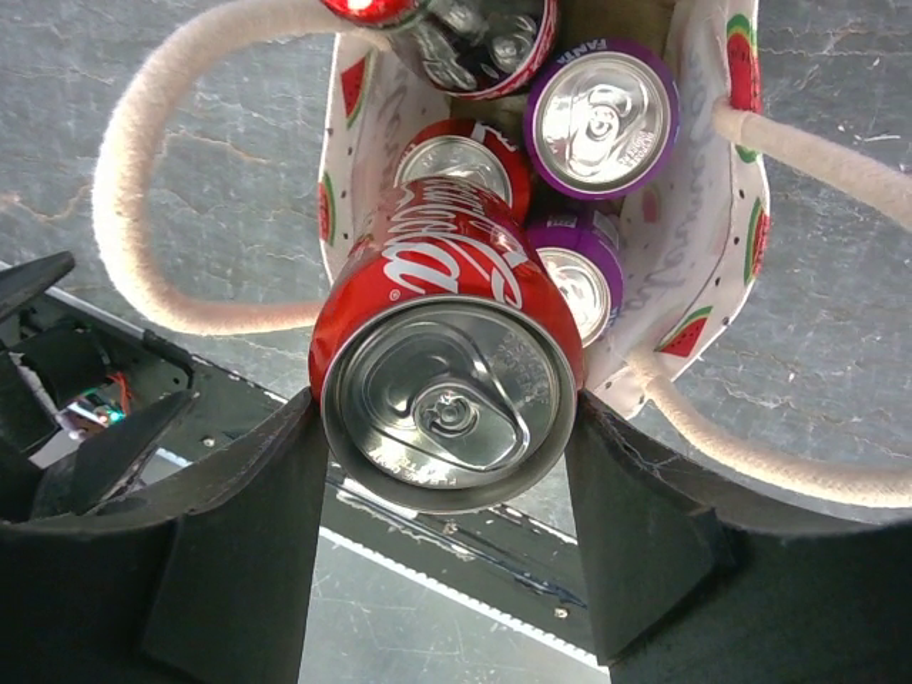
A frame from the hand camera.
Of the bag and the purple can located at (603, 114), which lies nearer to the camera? the purple can
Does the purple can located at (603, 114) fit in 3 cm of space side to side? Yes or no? no
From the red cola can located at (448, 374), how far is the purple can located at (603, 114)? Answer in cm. 15.1 cm
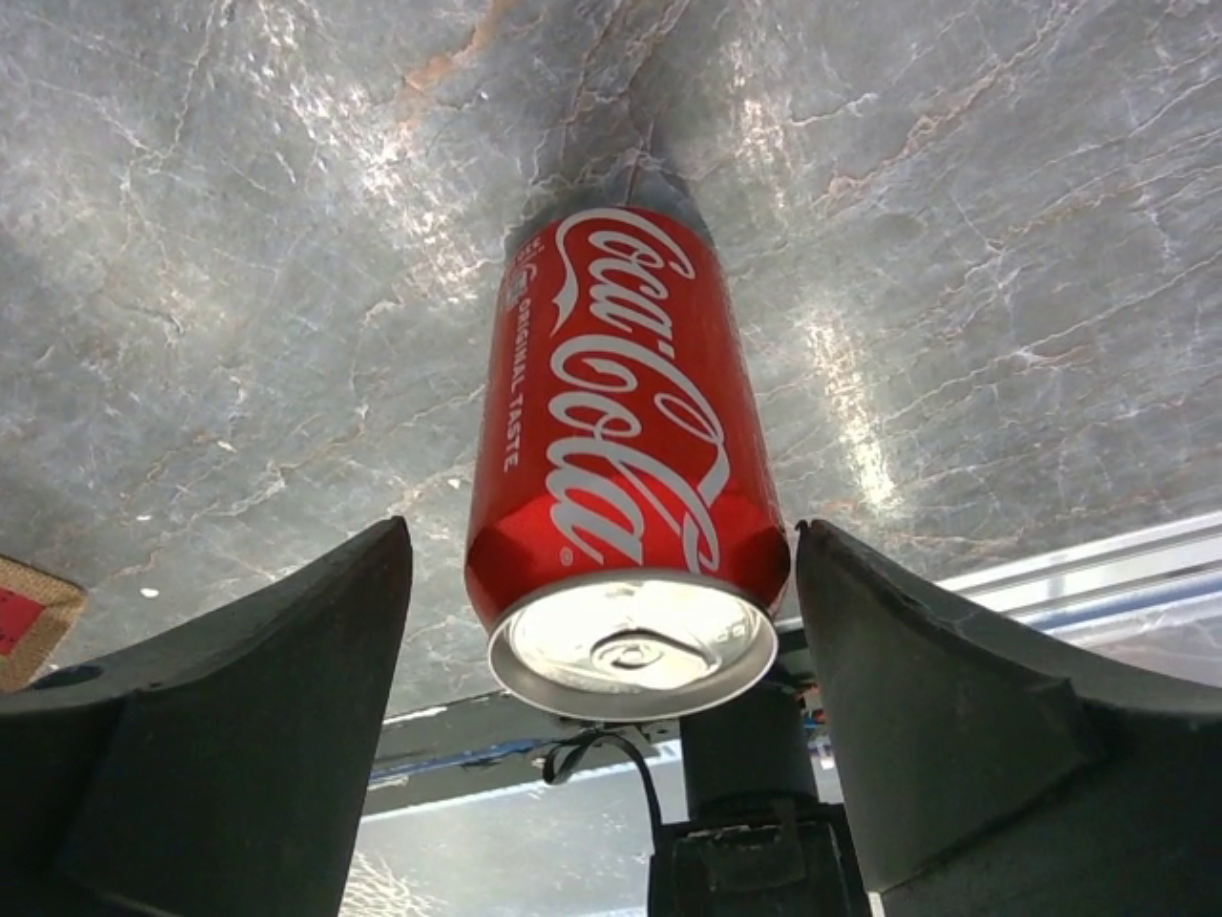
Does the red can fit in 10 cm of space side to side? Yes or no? yes
